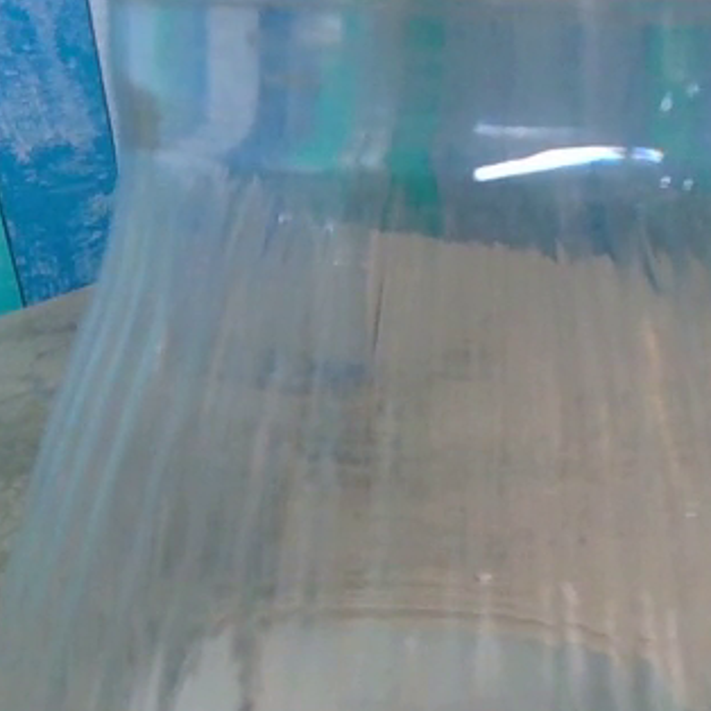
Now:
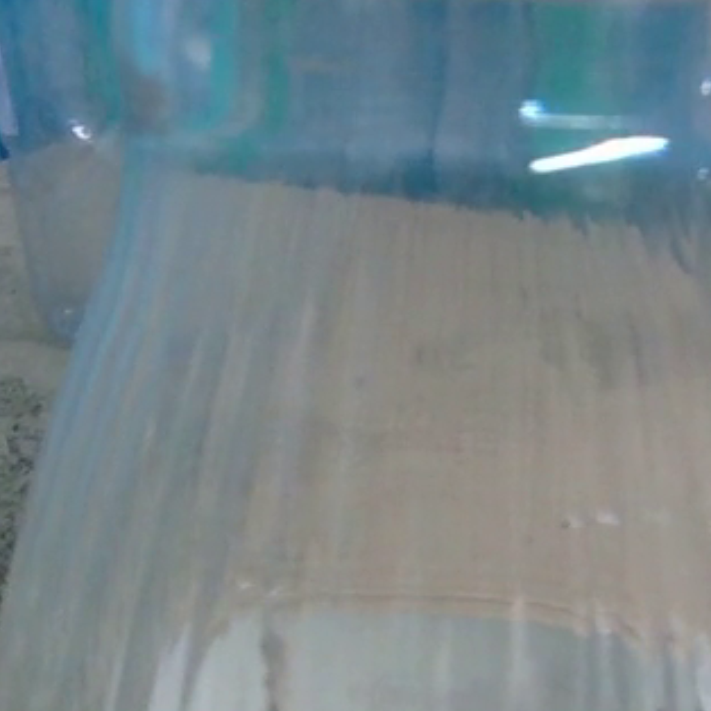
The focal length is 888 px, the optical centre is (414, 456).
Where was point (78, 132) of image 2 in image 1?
hidden
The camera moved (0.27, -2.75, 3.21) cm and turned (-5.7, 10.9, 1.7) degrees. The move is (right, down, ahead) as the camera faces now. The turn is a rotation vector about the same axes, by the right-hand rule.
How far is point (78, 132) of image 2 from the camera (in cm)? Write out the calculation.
Match in image 1: hidden, so can't triangulate
Estimated depth ≈ 33.9 cm
